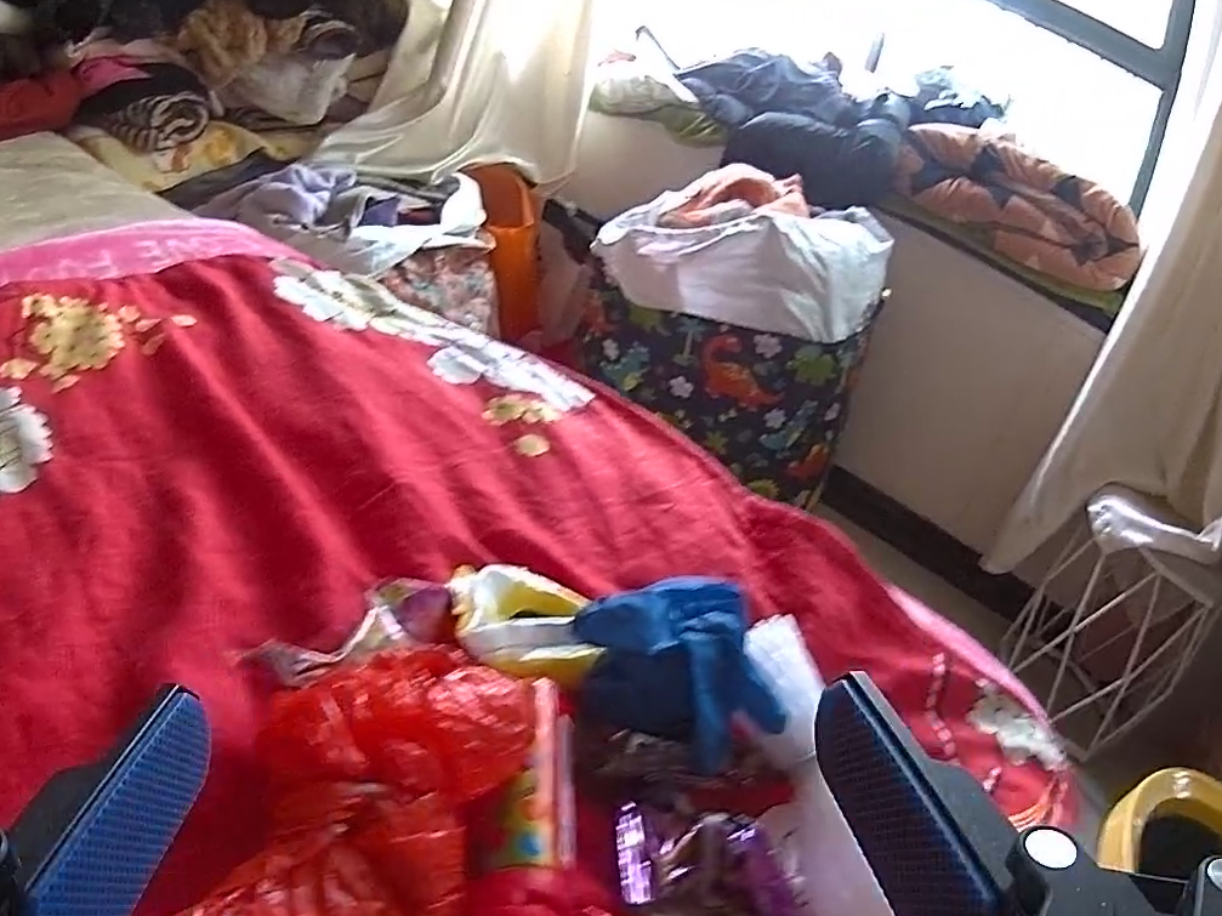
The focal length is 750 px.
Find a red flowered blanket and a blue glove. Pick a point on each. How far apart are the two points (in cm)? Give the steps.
Red flowered blanket: at (44, 568), depth ≈ 25.7 cm
Blue glove: at (675, 665), depth ≈ 24.6 cm
Gap across the image ≈ 24.3 cm
Depth gap = 25.7 - 24.6 = 1.1 cm
Distance = √(gap across the image² + depth gap²) = √(24.3² + 1.1²) = 24.3 cm
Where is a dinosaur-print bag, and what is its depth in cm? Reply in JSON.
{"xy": [723, 374], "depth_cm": 114.4}
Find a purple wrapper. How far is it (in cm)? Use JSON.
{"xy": [699, 859], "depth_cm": 20.8}
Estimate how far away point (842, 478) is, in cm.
150.9
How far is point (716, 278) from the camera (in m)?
1.07
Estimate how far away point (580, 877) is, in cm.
20.4
